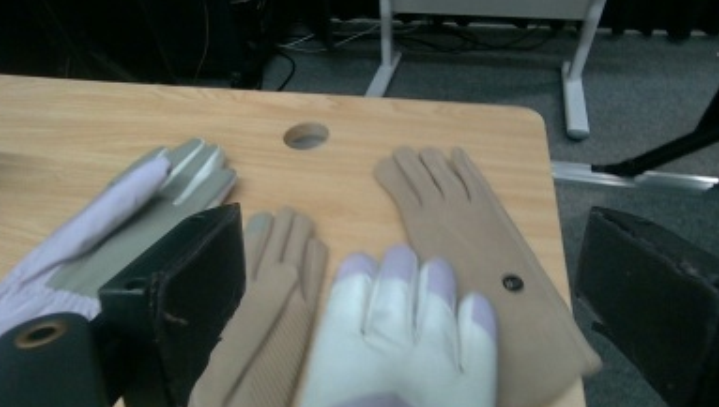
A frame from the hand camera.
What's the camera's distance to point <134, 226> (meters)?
0.327
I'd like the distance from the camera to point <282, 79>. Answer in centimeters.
175.3
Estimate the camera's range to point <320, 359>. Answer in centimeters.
23.2
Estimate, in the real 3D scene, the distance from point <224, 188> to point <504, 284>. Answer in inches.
9.6
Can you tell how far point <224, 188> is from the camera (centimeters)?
36.2
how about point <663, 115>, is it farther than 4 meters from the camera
No.
